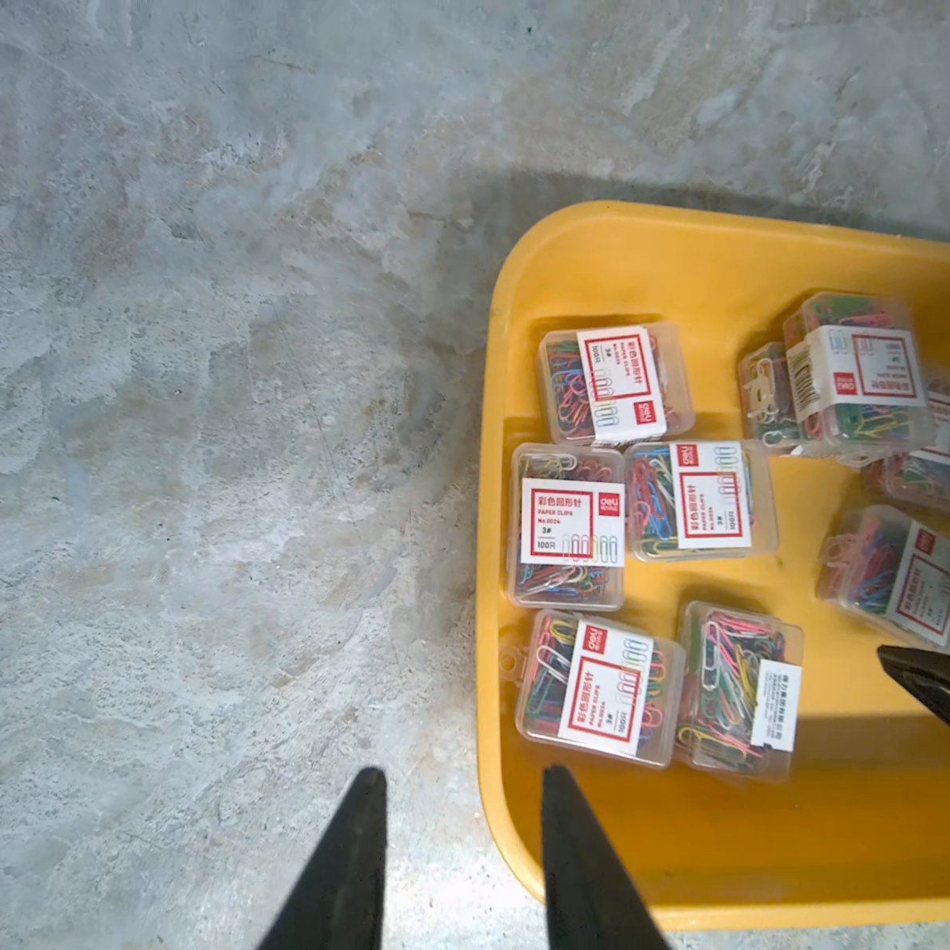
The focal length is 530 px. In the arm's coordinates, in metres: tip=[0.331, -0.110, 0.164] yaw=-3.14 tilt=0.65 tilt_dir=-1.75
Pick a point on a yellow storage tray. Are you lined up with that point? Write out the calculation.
Yellow storage tray: at (864, 824)
Going straight down, the gripper lands at: (416, 661)
Gap right in the picture ≈ 0.199 m
Gap up in the picture ≈ -0.066 m
Picture right, in the arm's axes = (cos(yaw), sin(yaw)) = (cos(-3.14), sin(-3.14)) = (-1.000, -0.002)
Picture up, in the arm's axes = (-sin(yaw), cos(yaw)) = (0.002, -1.000)
Move = gap right × picture right + gap up × picture up = 0.199 × (-1.000, -0.002) + (-0.066) × (0.002, -1.000) = (-0.199, 0.066) m
New position = tip + move = (0.331, -0.110) + (-0.199, 0.066) = (0.132, -0.044) m
Length of the move = √((-0.199)² + 0.066²) = 0.210 m
Lined up (within 0.02 m)? 0.210 ≥ 0.02, so no
